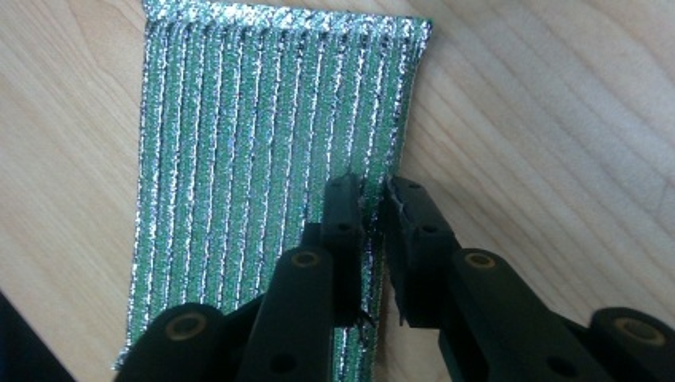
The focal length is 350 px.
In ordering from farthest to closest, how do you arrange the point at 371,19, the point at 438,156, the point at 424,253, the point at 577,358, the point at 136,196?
the point at 136,196, the point at 438,156, the point at 371,19, the point at 424,253, the point at 577,358

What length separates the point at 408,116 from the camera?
0.103 metres

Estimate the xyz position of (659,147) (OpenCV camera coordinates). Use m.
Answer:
(0.094, -0.013, 0.100)

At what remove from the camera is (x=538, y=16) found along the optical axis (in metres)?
0.104

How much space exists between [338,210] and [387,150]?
0.025m

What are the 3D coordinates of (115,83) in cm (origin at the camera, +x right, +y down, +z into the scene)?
(-8.9, -4.3, 13.8)

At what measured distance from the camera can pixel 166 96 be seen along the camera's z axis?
0.110 m

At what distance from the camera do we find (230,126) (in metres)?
0.107

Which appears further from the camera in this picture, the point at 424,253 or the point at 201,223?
the point at 201,223

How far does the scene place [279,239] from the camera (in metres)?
0.111

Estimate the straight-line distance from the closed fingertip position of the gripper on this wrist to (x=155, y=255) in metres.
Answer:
0.077

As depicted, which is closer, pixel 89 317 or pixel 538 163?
pixel 538 163

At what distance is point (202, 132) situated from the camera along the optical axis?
0.360ft

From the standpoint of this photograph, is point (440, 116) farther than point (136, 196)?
No

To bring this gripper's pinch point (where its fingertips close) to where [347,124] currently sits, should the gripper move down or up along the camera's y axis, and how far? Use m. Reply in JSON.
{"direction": "up", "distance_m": 0.025}

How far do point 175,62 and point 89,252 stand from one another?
9.6 centimetres

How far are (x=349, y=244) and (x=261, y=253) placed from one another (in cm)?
4.9

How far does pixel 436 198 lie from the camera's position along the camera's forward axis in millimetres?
115

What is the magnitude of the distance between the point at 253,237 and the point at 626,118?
11.9cm

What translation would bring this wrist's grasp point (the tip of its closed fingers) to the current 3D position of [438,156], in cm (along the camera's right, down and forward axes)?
(2.5, -1.8, 0.1)

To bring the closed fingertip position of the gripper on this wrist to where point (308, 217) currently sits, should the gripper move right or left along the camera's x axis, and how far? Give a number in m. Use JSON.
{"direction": "left", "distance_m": 0.018}

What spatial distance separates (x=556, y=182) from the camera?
0.351 ft

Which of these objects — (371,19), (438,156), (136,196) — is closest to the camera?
(371,19)

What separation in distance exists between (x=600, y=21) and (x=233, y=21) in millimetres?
107

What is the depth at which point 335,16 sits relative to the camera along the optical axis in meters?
0.095

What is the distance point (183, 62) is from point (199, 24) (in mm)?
12

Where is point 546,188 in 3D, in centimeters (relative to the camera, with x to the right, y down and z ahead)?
(6.6, -0.1, 10.8)
